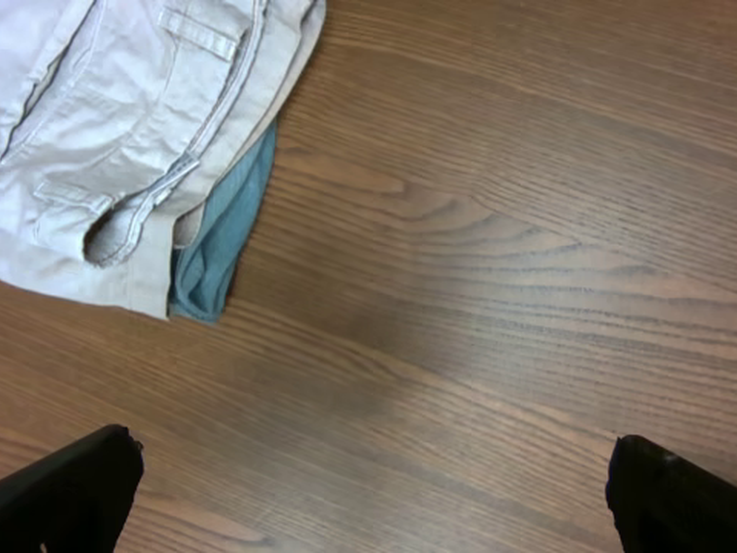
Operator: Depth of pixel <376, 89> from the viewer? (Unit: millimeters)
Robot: It's 368 millimeters away.
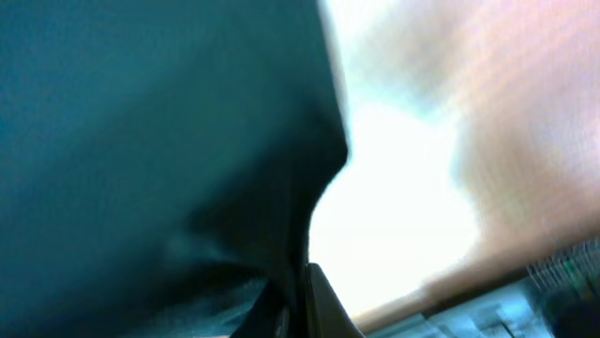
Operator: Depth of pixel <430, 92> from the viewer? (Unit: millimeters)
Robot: It's 197 millimeters away.
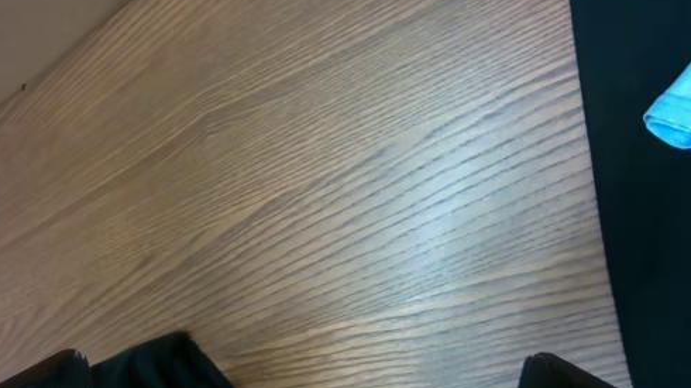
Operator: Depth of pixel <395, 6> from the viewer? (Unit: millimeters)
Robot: It's 371 millimeters away.
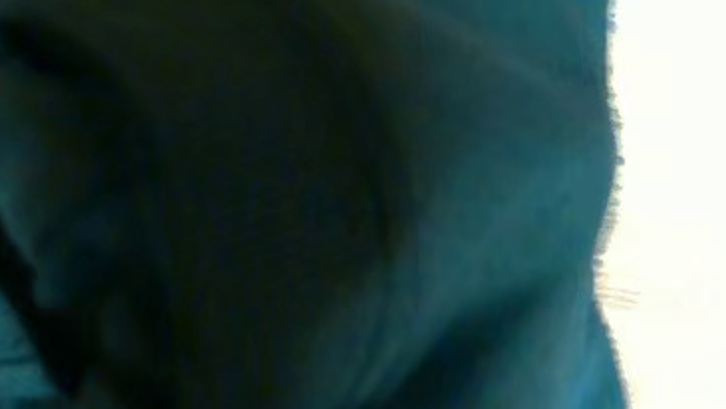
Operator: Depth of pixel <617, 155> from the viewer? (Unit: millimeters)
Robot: It's 180 millimeters away.
